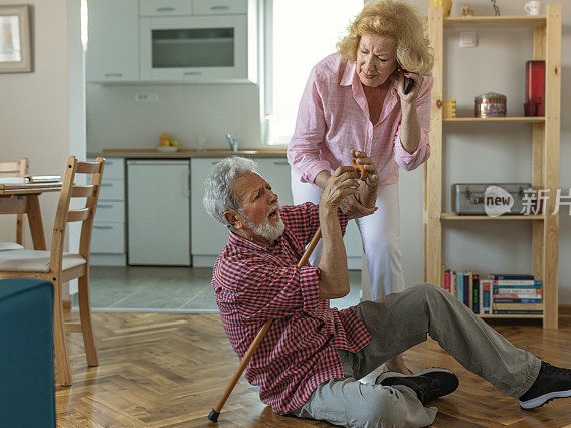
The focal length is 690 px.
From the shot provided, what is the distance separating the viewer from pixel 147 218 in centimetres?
569

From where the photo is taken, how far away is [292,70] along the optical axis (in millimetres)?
6135

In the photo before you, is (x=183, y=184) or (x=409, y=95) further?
(x=183, y=184)

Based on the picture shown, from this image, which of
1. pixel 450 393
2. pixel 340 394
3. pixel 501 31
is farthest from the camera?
pixel 501 31

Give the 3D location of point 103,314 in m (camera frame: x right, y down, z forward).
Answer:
(-1.03, 0.57, 3.94)

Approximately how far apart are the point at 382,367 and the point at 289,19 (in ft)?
13.7

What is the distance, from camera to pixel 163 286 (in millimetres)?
4840

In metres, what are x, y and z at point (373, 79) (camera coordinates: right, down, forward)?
(0.30, -0.46, 2.35)

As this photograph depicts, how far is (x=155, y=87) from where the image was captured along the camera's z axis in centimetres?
618

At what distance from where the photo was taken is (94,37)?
5837 mm

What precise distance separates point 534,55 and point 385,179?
1.80m

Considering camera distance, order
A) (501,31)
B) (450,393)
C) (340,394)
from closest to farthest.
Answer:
(340,394)
(450,393)
(501,31)

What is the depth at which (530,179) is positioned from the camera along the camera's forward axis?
151 inches

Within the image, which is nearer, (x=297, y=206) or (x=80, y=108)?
(x=297, y=206)

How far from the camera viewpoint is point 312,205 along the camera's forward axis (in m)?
2.26

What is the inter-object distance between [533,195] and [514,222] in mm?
249

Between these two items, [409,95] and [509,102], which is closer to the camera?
[409,95]

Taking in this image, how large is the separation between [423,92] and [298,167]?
1.70 ft

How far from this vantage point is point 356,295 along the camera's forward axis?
14.9 feet

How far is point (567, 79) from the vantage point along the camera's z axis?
375 cm

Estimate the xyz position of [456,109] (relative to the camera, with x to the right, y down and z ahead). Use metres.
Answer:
(0.96, -0.59, 3.86)

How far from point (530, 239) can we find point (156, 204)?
3035 mm

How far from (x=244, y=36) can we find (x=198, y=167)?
1.13 meters
